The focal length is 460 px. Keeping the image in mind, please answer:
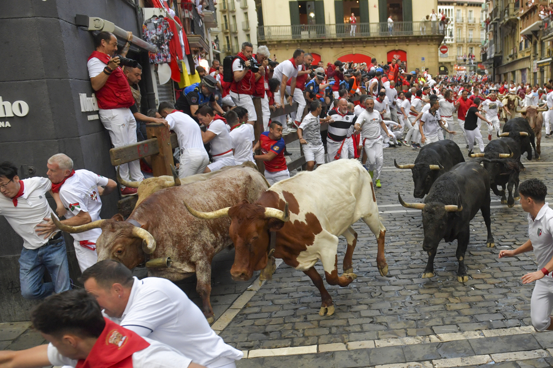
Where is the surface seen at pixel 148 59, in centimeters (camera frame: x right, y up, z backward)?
(-311, 304, -1126)

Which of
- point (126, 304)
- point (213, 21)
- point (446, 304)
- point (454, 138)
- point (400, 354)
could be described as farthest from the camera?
point (213, 21)

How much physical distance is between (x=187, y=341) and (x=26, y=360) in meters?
0.91

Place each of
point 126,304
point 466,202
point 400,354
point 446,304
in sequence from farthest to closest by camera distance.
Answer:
point 466,202, point 446,304, point 400,354, point 126,304

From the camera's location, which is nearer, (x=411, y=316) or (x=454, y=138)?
(x=411, y=316)

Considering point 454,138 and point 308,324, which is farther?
point 454,138

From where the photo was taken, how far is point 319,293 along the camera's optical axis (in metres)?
6.38

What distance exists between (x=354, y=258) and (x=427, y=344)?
269cm

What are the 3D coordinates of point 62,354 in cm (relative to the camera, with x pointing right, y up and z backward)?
(-108, -86, -235)

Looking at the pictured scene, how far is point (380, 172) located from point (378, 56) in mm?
33714

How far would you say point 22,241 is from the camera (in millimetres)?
6305

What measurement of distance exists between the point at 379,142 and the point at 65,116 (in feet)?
25.5

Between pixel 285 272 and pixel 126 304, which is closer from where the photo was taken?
pixel 126 304

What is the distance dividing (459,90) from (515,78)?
959 inches

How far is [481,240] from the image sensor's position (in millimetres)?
7990

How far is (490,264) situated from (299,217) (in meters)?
3.37

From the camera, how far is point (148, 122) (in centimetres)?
805

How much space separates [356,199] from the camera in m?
6.58

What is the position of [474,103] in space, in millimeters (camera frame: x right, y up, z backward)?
(6479, 2644, -15051)

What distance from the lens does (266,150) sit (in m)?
8.77

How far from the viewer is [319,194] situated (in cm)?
594

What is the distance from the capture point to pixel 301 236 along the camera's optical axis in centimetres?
552

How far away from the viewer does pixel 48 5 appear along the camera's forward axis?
603 centimetres
